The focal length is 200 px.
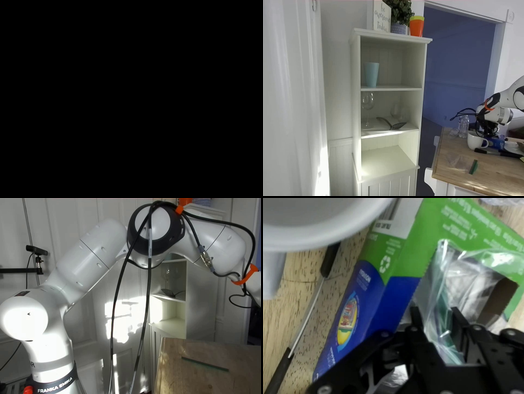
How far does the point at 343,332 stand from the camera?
0.516 ft

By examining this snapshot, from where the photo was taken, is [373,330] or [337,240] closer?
[337,240]

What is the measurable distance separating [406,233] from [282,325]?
142mm

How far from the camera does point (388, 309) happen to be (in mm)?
126

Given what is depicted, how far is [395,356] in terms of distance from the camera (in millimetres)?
119

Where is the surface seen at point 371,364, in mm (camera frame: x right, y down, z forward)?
(-11, 35, 101)

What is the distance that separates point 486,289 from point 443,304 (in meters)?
0.06

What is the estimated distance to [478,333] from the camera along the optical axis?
0.395ft

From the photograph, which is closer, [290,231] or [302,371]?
[290,231]

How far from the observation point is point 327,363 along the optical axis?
171mm

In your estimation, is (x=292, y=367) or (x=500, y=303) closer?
(x=500, y=303)

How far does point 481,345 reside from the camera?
0.10 m

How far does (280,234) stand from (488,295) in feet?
0.58

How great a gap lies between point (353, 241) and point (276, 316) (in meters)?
0.10

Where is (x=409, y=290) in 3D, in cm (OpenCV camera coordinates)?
(1.0, -0.3, 12.5)

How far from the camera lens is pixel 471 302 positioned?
0.18 metres

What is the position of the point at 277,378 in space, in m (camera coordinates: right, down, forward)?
(-0.101, 0.072, 0.176)

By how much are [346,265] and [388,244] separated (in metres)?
0.07

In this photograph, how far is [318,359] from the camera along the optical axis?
204 mm

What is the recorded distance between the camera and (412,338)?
0.11 meters

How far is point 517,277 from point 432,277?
74 mm

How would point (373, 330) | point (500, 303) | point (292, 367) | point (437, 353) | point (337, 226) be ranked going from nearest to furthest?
point (337, 226)
point (437, 353)
point (373, 330)
point (500, 303)
point (292, 367)

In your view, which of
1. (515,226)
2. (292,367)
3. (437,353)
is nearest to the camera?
(437,353)
